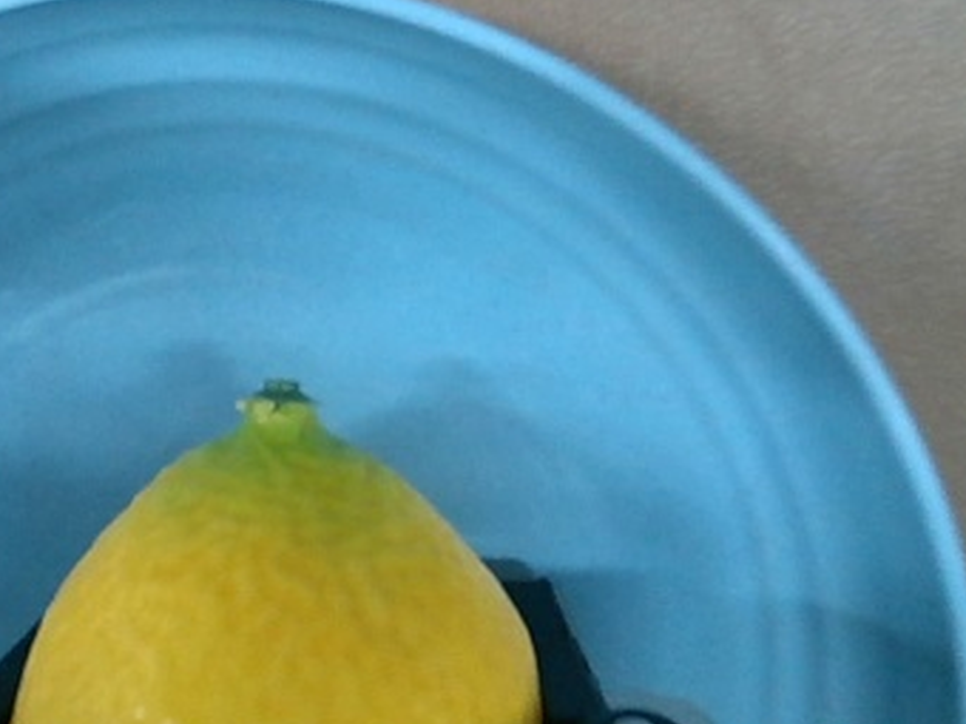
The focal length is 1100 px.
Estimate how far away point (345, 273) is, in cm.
15.5
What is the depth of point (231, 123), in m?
0.149
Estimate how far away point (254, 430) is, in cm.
12.9
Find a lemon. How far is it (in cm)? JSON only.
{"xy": [274, 702], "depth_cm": 9.9}
